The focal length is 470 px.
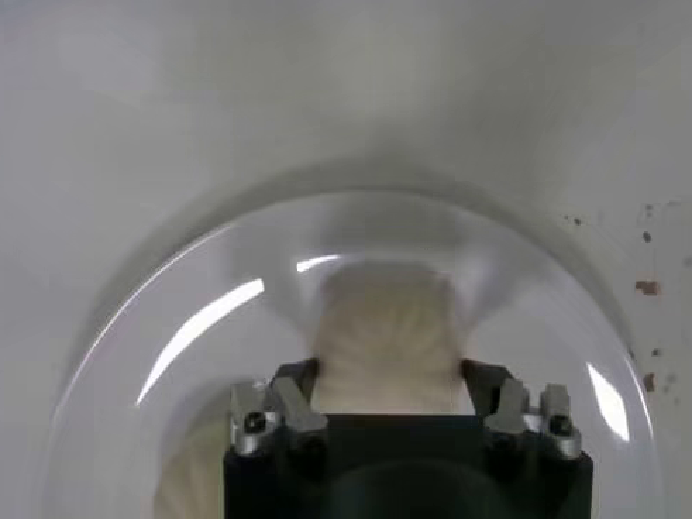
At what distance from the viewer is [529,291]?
0.788 ft

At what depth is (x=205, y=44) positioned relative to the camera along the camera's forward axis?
0.252 m

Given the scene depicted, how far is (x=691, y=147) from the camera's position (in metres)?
0.271

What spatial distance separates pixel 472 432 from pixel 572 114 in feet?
0.663

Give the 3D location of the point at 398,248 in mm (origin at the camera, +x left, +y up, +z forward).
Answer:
(-27, 5, 242)

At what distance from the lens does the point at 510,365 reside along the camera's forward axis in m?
0.253

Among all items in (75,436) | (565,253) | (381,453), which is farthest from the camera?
(565,253)

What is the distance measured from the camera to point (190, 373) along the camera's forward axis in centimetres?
24.1

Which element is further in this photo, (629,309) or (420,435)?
(629,309)

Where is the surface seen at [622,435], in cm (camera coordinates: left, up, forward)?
(-15.3, -9.7, 24.8)

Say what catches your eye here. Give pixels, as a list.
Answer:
- small cream-white dough bun (386, 339)

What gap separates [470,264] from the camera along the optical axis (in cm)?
24.1

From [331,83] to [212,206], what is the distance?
93mm

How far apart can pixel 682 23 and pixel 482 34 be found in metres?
0.126

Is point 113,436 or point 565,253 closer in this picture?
point 113,436

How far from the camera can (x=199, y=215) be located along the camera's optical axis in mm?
252

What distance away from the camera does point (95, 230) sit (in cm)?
24.9

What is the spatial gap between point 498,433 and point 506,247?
11.4 cm
